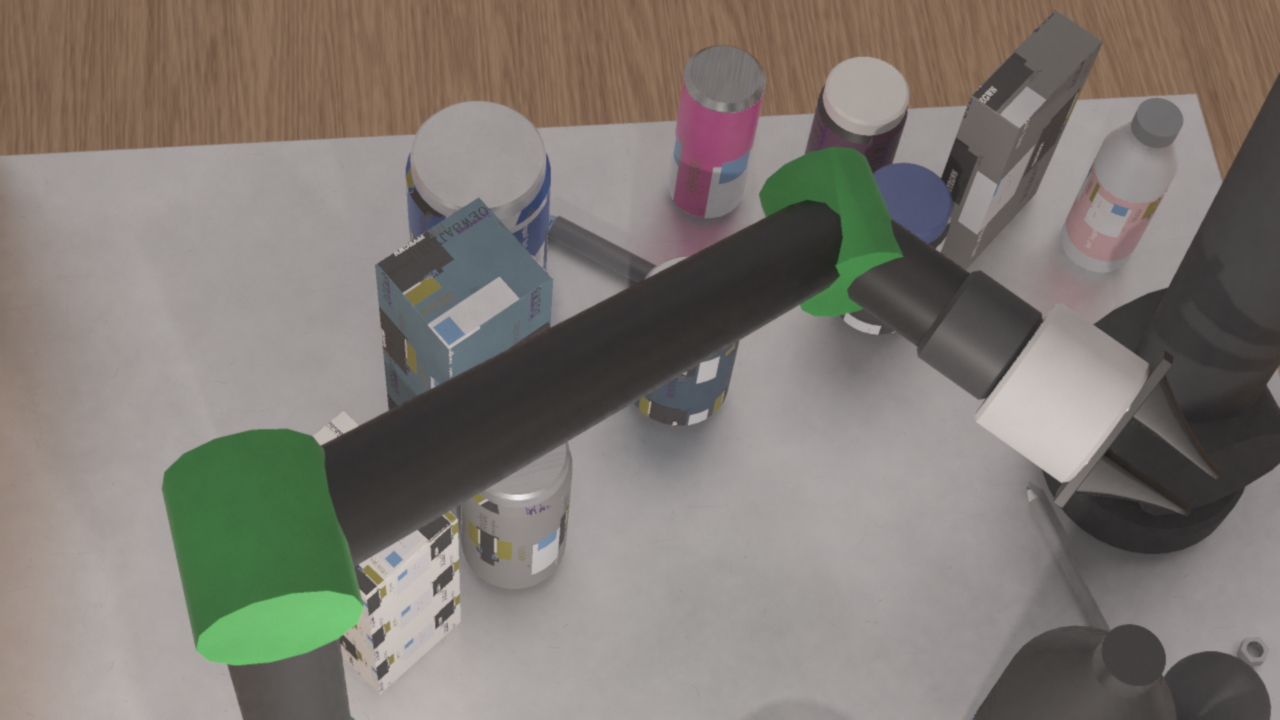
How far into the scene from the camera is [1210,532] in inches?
50.40

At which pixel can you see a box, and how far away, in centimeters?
(1013, 133), 122.5 centimeters

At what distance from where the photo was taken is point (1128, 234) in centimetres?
134.0

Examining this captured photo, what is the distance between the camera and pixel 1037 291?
4.500 ft

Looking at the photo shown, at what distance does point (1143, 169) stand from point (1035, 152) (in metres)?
0.071

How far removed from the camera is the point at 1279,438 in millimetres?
1184

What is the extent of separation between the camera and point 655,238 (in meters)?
1.371

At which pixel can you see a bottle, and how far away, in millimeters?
(1123, 188), 1295 millimeters

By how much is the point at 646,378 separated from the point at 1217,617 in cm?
55.3

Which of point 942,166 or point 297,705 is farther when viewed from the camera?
point 942,166

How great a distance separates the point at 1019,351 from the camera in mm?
1000

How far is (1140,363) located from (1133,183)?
31.8cm

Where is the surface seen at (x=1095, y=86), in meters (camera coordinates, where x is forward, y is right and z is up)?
(2.550, 0.582, 0.349)

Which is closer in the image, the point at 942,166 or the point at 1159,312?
the point at 1159,312

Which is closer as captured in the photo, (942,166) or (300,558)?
(300,558)

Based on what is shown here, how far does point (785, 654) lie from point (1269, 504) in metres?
0.341

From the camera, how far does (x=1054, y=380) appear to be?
98.6 centimetres

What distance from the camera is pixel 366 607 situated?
42.46 inches

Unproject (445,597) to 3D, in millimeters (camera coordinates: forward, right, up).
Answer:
(1171, -114, -139)
